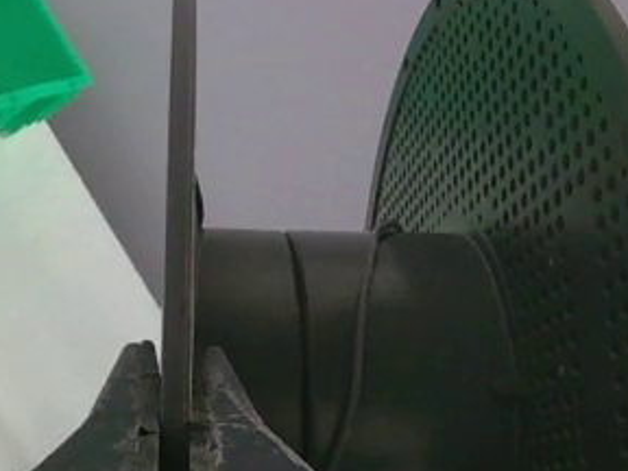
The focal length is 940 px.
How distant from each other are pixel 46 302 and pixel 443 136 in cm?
55.7

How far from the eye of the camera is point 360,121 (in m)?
0.82

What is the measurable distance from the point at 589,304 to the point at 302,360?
0.169 feet

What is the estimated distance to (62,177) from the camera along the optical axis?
803 millimetres

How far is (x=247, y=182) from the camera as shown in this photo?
2.812 feet

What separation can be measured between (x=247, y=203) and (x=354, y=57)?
162 millimetres

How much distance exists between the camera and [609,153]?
14.2cm

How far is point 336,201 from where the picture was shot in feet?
2.77

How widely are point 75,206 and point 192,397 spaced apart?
0.71 meters

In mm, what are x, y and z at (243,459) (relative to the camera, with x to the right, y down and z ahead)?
(-8, 23, 96)

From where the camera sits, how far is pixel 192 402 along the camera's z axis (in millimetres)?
115

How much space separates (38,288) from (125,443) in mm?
632

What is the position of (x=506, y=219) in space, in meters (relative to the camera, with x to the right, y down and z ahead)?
(0.033, -0.003, 0.173)

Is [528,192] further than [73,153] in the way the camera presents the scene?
No

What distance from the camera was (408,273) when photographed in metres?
0.18

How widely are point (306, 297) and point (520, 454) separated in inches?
1.80

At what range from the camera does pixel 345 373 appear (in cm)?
17.0

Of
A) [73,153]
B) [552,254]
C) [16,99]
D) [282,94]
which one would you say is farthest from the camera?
[73,153]

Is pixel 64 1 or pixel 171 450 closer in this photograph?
pixel 171 450

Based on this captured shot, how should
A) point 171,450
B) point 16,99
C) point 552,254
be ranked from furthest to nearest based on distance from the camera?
1. point 16,99
2. point 552,254
3. point 171,450

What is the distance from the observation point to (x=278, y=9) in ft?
2.67

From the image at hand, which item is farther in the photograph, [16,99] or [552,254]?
[16,99]

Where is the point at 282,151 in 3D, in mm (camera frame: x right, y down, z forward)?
(-31, -74, 844)
